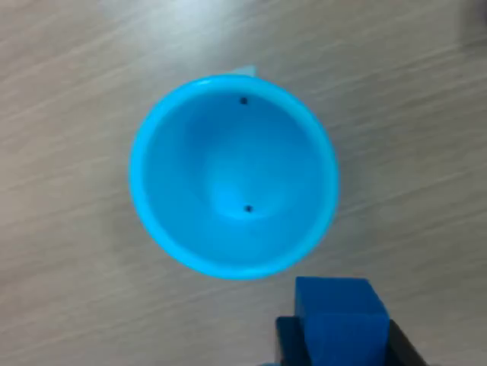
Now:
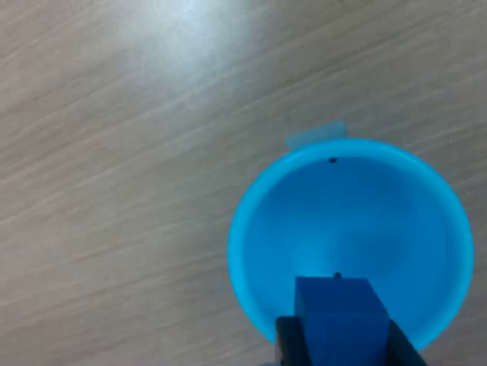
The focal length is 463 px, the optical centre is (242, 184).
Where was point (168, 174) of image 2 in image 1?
[97, 112]
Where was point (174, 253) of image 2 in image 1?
[104, 185]
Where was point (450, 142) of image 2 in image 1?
[349, 90]
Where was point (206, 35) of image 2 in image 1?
out of view
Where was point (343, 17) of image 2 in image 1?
out of view
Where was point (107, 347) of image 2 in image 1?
[44, 269]
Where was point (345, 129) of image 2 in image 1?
[256, 75]
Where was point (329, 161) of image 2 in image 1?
[240, 101]
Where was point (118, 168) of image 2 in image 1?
[51, 103]
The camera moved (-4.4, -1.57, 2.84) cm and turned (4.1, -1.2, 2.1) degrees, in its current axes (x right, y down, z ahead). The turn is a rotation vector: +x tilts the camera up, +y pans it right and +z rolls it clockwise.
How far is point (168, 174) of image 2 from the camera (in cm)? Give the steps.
Match in image 1: (97, 112)
Lens distortion: small
Without the rotation = (97, 112) rotated by (-4.1, 1.2, -2.1) degrees = (107, 151)
Disparity in x = 107 - 168 = -61 px
Pixels from centre = 107 - 242 = -135 px
Depth = (focal length × move right - pixels from centre × move ahead) / disparity = (463 × (-4.4) - (-135) × 2.84) / (-61) = (-2037.2 - (-383.4)) / (-61) = -1653.8 / (-61) = 27.1 cm
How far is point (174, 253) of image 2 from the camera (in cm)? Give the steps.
Match in image 1: (104, 185)
Lens distortion: small
Without the rotation = (104, 185) rotated by (-4.1, 1.2, -2.1) degrees = (115, 223)
Disparity in x = 115 - 174 = -59 px
Pixels from centre = 115 - 242 = -127 px
Depth = (focal length × move right - pixels from centre × move ahead) / disparity = (463 × (-4.4) - (-127) × 2.84) / (-59) = (-2037.2 - (-360.68)) / (-59) = -1676.52 / (-59) = 28.4 cm
